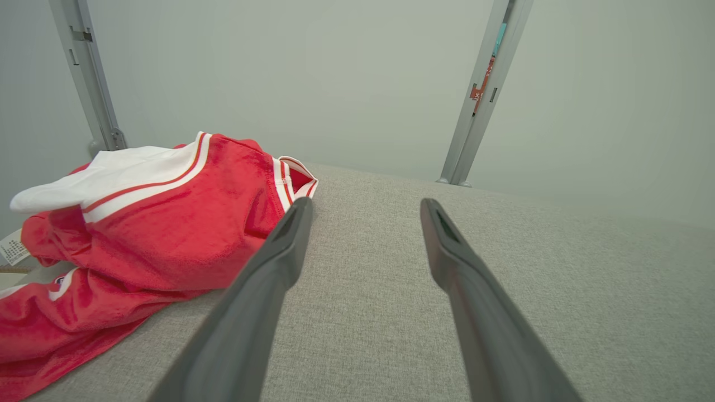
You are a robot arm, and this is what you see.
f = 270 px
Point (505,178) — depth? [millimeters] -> 762 millimeters.
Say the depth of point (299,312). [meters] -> 0.224 meters.
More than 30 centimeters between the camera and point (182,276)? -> No.
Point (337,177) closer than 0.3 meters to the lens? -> No.
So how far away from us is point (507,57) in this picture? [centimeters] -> 61.6 centimeters.
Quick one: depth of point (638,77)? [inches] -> 23.6 inches.
